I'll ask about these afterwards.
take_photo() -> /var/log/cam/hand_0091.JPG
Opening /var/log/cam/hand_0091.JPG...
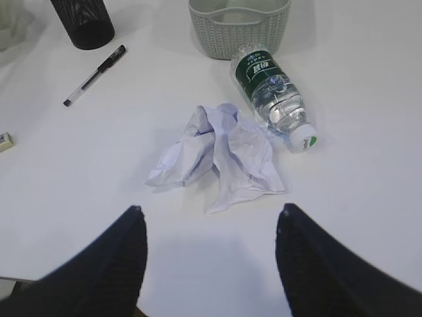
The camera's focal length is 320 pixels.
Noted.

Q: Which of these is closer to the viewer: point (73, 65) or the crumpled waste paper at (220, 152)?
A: The crumpled waste paper at (220, 152) is closer.
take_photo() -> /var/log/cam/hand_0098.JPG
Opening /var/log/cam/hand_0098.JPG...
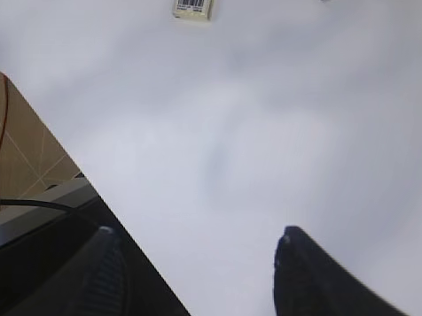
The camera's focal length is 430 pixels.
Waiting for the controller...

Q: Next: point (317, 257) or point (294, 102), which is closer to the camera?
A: Point (317, 257), it seems.
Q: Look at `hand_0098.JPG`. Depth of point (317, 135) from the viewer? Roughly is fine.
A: Roughly 14 inches.
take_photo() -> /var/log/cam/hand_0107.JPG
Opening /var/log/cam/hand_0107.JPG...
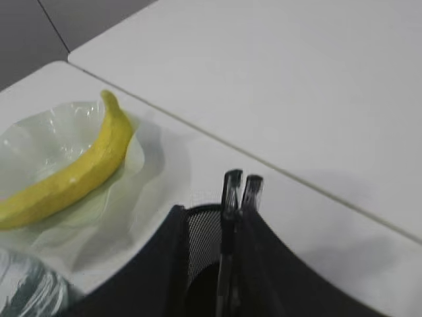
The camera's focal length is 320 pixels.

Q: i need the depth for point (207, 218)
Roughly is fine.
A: Its depth is about 9 inches.
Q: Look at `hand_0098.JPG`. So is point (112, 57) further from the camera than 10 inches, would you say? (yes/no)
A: Yes.
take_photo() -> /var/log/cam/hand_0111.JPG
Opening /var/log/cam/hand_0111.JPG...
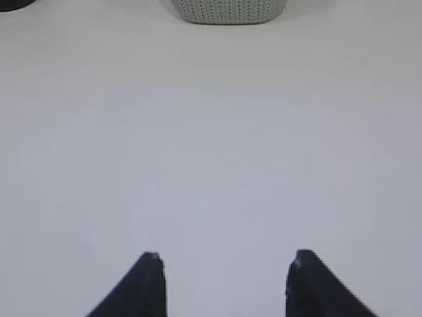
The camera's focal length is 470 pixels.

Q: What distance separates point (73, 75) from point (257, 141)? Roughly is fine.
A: The distance is about 8 inches.
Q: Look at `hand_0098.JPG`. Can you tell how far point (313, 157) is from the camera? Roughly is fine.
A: The depth is 14 inches.
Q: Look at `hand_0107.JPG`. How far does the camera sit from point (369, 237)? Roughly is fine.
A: About 12 inches.
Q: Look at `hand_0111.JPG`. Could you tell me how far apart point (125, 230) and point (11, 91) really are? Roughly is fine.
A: Somewhere around 9 inches.
